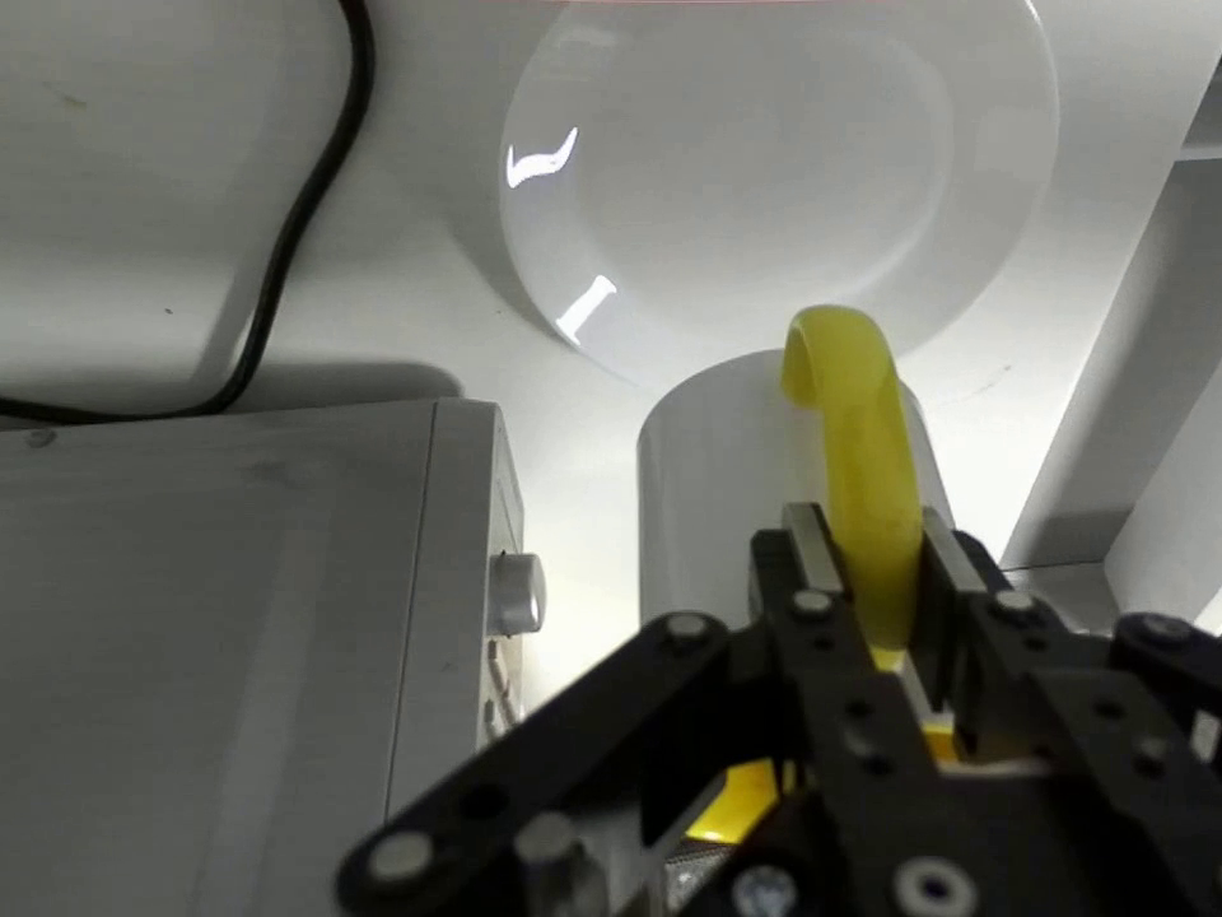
Q1. Work out which of the yellow handle located at [840, 380] and the white plate located at [779, 157] is closer to the camera. Use a full sentence.
A1. Depth-wise, of the yellow handle located at [840, 380] and the white plate located at [779, 157], the nearer is the yellow handle.

Q2. Let's figure out how wide the yellow handle located at [840, 380] is. Use a full sentence.
A2. The yellow handle located at [840, 380] has a width of 0.6 inches.

Q3. How much is the distance from the white plate located at [779, 157] to the yellow handle located at [840, 380]? Use a full sentence.
A3. The real-world distance between the white plate located at [779, 157] and the yellow handle located at [840, 380] is approximately 6.6 inches.

